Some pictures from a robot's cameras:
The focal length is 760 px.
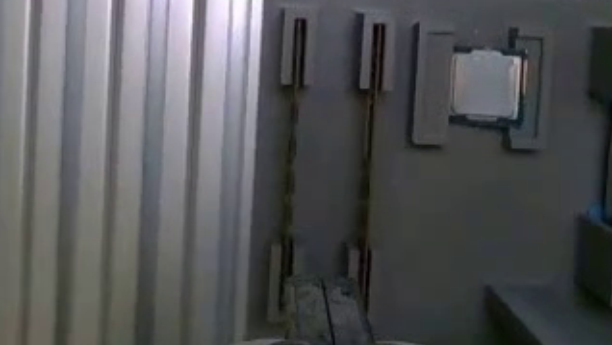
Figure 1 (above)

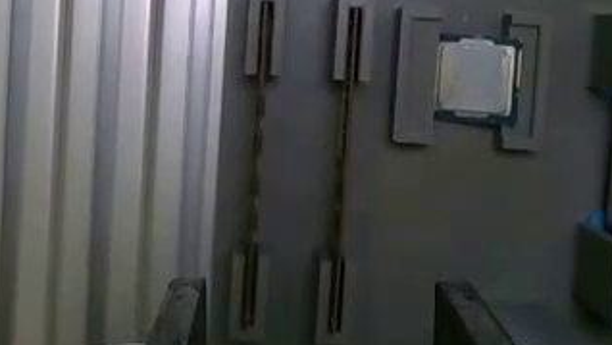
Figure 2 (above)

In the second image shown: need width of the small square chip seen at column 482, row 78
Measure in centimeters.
Best guess: 3.3 cm.
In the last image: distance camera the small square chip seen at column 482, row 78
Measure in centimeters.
The camera is 32.2 cm from the small square chip seen at column 482, row 78.
